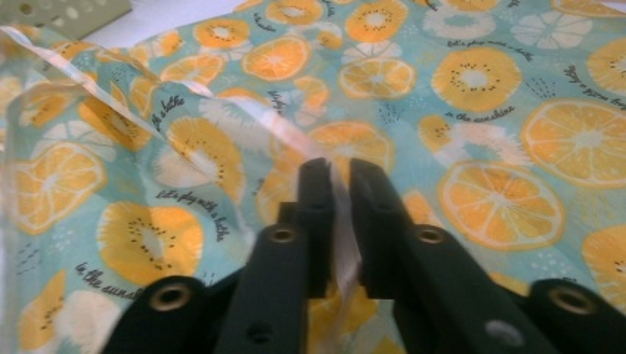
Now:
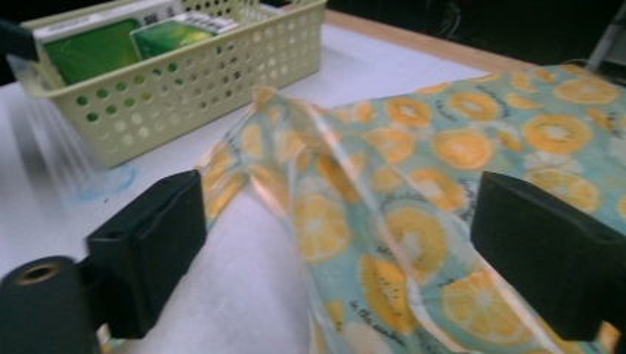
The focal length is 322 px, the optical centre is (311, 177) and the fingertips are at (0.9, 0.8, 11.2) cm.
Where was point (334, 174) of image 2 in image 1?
[106, 115]
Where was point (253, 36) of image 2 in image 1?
out of view
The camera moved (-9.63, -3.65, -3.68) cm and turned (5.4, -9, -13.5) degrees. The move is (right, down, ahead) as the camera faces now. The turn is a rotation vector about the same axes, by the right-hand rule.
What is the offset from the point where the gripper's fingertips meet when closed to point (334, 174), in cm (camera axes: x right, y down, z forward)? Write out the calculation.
Same point in image 1: (106, 115)
Lens distortion: small
With the camera's turn undone = (106, 115) rotated by (-5.4, 9, 13.5) degrees = (188, 113)
Parallax in x = 188 − 334 = -146 px
Pixels from centre = 188 − 311 = -123 px
Depth = (focal length × move right − pixels from centre × move ahead) ÷ parallax = (322 × (-9.63) − (-123) × (-3.68)) ÷ (-146) = (-3100.86 − 452.64) ÷ (-146) = -3553.5 ÷ (-146) = 24.3 cm
Right of the camera = (x − centre x) × depth ÷ focal length = (334 − 311) × 24.3 ÷ 322 = 1.7 cm
Down from the camera = (y − centre y) × depth ÷ focal length = (174 − 177) × 24.3 ÷ 322 = -0.2 cm
From the fingertips = (right, down, depth) − fingertips = (1.7, -0.2, 24.3) − (0.9, 0.8, 11.2) = (0.8, -1.0, 13.1) cm
Would the fingertips close on that exact spot? no
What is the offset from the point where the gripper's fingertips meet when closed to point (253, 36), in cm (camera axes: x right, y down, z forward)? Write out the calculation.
Same point in image 1: out of view, so can't triangulate
Depth by eye ≈ 31.1 cm
Right of the camera ≈ -5.7 cm
Down from the camera ≈ -13.8 cm
From the fingertips = (right, down, depth) − fingertips = (-5.7, -13.8, 31.1) − (0.9, 0.8, 11.2) = (-6.6, -14.6, 19.9) cm
Would the fingertips close on that exact spot? no
